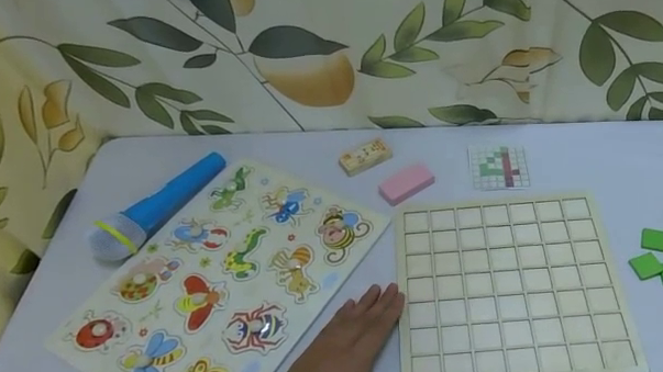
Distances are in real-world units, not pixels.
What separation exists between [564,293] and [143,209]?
1.527 feet

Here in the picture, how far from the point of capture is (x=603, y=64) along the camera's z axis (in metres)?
0.535

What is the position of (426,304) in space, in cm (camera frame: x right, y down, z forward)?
(9.3, 13.1, 51.1)

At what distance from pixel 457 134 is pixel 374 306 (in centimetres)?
26.5

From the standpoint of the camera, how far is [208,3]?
0.549 meters

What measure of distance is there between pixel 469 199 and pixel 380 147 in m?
0.136

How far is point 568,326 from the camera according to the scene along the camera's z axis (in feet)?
1.519

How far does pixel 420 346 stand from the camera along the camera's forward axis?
0.486 meters

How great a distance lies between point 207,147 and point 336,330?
34.5cm

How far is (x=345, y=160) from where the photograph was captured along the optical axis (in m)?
0.639

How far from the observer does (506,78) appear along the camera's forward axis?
57.2cm

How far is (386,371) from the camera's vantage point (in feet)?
1.580

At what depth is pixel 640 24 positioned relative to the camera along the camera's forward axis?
0.483 metres

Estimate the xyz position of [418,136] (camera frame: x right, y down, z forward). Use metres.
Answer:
(0.108, -0.069, 0.653)

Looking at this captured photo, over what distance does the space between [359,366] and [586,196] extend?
32.0cm

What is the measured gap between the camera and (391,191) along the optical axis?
1.976ft

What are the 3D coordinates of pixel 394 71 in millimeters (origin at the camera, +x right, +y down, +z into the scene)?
(71, -142, 591)

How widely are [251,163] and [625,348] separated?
1.571ft
